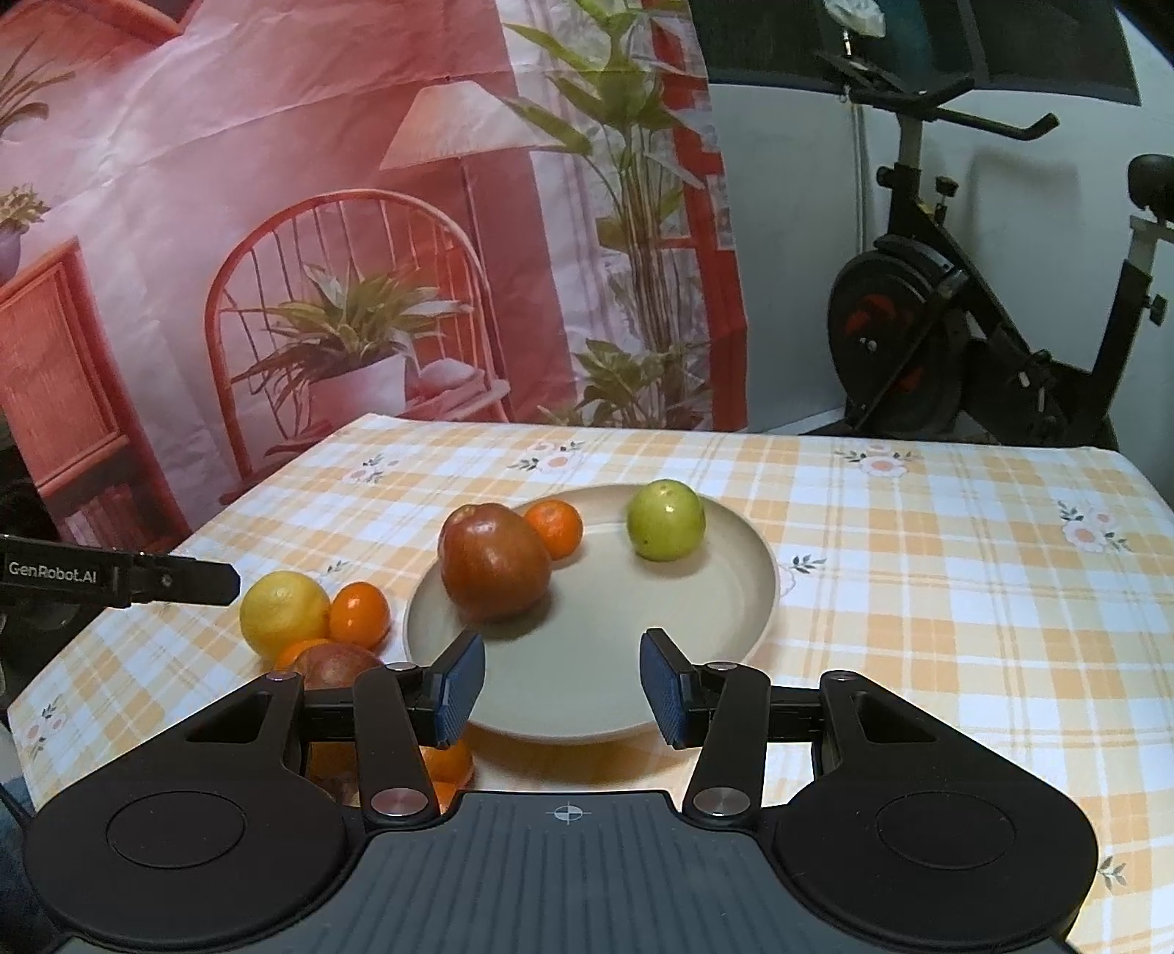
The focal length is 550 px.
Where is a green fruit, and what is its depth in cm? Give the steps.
Pixel: (666, 519)
Edge pixels: (666, 479), (666, 562)
Size in the image = 562 - 479 = 83 px
Real size ≈ 4.7 cm
Depth = focal length · real size / size in the image = 550 · 4.7 / 83 = 31.1 cm
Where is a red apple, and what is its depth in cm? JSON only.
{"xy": [496, 562], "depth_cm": 27.7}
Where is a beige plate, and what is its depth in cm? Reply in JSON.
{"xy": [734, 610], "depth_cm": 27.1}
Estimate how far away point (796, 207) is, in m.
1.222
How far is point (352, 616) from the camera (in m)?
0.293
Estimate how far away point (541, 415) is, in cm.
89.0
